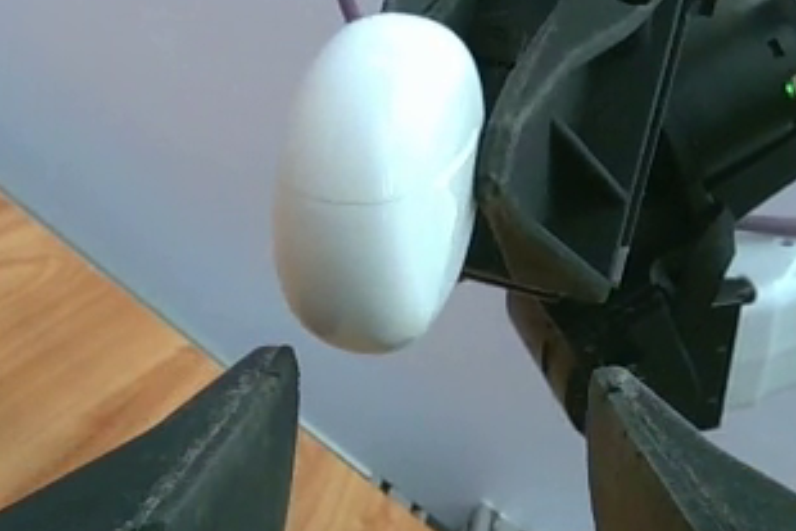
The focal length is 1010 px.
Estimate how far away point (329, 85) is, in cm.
12.9
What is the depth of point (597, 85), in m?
0.226
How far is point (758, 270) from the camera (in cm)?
36.8
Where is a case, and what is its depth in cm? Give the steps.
Pixel: (378, 175)
Endpoints: (359, 353), (393, 13)
Apparent size = √((393 - 359)² + (353 - 13)²) = 342 px
Actual size ≈ 4.6 cm
Distance = focal length × actual size / apparent size = 1010 × 4.6 / 342 = 13.6 cm
